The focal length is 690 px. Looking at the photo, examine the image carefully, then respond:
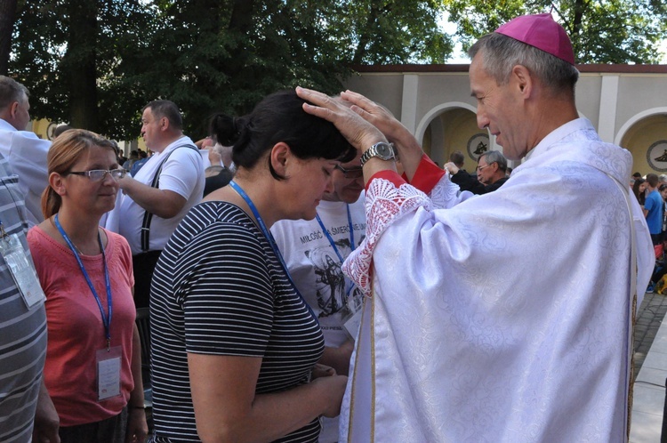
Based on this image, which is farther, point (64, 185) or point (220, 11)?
point (220, 11)

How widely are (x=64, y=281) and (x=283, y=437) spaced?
53.8 inches

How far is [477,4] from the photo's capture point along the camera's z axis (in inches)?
1073

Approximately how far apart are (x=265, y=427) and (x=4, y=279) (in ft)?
2.50

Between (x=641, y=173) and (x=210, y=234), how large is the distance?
76.1ft

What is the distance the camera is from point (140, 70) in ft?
64.9

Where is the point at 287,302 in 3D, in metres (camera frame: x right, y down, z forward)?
(-0.11, 0.20, 1.66)

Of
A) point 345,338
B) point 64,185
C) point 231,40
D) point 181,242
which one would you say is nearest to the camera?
point 181,242

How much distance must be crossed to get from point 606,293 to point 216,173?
12.8ft

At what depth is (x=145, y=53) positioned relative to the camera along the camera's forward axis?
62.7ft

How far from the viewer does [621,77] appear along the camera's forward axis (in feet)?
67.2

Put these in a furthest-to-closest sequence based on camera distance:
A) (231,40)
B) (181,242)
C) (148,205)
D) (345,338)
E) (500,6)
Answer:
(500,6) → (231,40) → (148,205) → (345,338) → (181,242)

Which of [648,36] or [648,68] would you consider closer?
[648,68]

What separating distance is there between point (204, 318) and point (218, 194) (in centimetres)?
39

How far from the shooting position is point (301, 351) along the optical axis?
1704 mm

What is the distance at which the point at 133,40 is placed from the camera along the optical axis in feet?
62.7

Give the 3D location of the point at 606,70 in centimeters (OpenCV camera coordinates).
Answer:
(809, -447, 2047)

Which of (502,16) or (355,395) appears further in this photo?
(502,16)

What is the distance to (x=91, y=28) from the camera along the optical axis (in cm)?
1914

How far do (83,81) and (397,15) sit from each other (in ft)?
33.1

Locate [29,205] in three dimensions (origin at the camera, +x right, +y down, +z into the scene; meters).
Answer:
(-1.86, -0.10, 4.23)

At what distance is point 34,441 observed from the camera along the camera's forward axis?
2285mm

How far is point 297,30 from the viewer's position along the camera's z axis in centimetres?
2127
